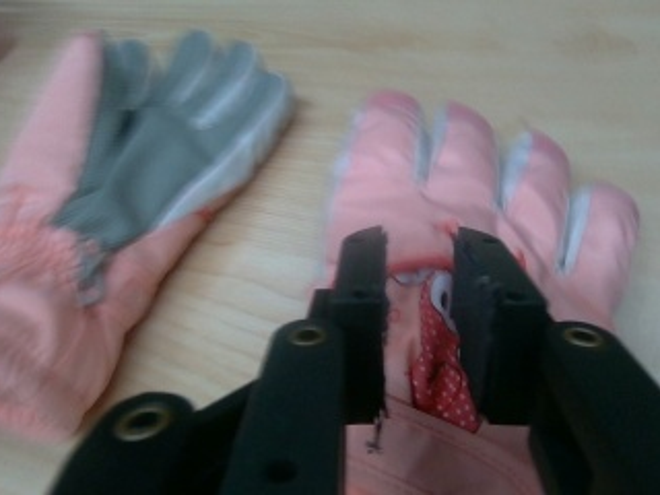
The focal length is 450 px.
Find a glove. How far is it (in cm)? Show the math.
Position in the image: (143, 143)
Opposite edges: (0, 174), (170, 268)
Size in the image = √((170 - 0)² + (268 - 174)²) = 194 px
True size ≈ 8.4 cm
Distance = focal length · true size / size in the image = 450 · 8.4 / 194 = 19.5 cm
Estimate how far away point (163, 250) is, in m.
0.188
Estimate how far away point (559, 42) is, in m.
0.244
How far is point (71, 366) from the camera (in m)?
0.153
